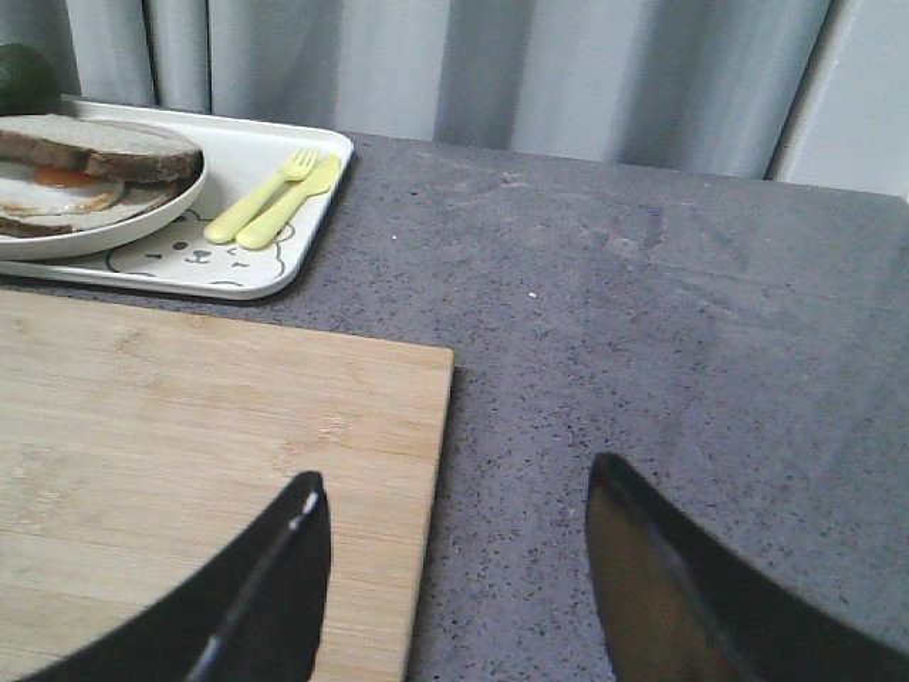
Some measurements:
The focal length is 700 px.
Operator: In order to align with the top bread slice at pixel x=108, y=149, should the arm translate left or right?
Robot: Left, I think.
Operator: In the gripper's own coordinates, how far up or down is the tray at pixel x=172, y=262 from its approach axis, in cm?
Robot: The gripper should go 5.4 cm down.
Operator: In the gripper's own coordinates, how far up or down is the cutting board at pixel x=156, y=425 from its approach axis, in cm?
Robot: Shift 9.1 cm down.
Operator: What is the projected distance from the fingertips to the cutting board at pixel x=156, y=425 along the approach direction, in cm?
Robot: Looks like 19.6 cm.
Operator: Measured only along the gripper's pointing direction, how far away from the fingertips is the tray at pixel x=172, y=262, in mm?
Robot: About 352 mm along the axis.
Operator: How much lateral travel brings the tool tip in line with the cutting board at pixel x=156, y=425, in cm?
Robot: 14.3 cm to the left.
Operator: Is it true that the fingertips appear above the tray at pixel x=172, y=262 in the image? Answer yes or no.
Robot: No.
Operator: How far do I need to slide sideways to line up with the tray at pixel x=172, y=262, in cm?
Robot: It comes to 19.0 cm to the left.
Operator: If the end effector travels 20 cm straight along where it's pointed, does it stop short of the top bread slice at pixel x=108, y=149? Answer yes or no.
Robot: yes
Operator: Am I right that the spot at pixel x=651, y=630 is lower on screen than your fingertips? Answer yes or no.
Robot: Yes.
